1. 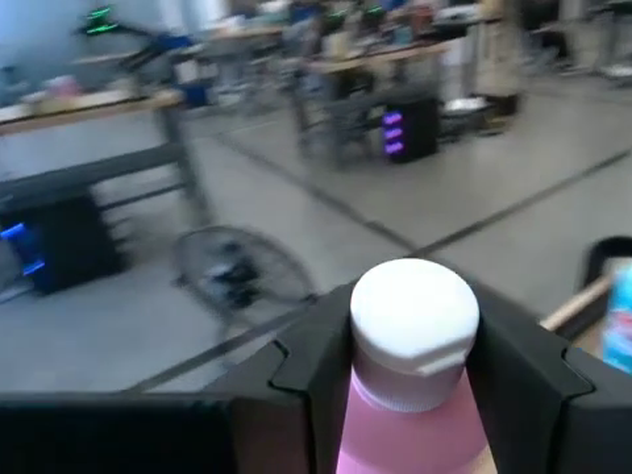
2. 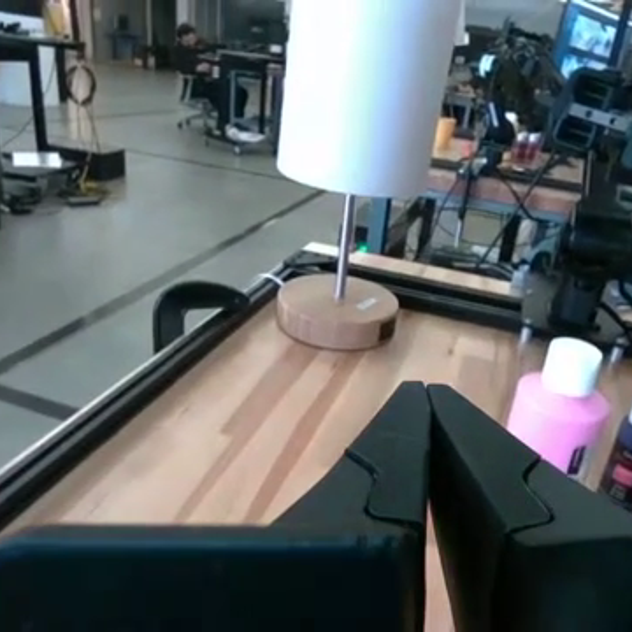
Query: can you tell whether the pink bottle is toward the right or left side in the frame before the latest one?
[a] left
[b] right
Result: b
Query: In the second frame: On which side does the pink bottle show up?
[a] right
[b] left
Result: a
